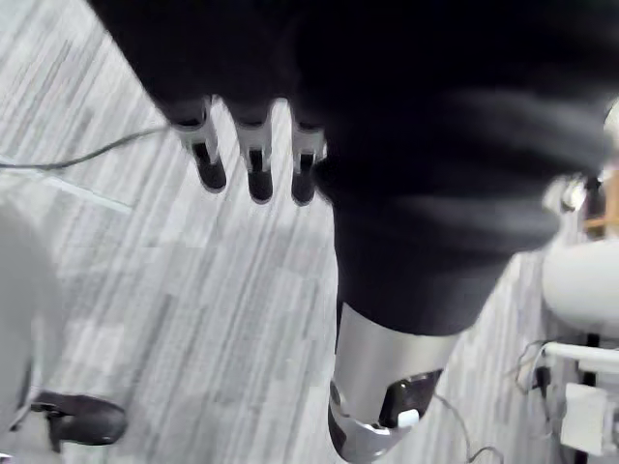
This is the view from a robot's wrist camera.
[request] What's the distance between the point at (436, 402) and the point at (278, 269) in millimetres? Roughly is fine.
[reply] approx. 683 mm
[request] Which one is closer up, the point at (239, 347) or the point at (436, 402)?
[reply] the point at (239, 347)
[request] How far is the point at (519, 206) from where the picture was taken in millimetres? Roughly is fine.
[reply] approx. 106 mm
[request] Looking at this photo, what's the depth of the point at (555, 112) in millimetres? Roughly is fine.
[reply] approx. 87 mm
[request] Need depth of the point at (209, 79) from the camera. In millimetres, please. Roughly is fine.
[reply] approx. 74 mm
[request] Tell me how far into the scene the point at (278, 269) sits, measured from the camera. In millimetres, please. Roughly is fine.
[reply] approx. 683 mm
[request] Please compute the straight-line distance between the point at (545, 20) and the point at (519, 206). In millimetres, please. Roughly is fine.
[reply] approx. 58 mm
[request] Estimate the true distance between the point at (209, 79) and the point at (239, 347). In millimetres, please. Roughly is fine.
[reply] approx. 636 mm
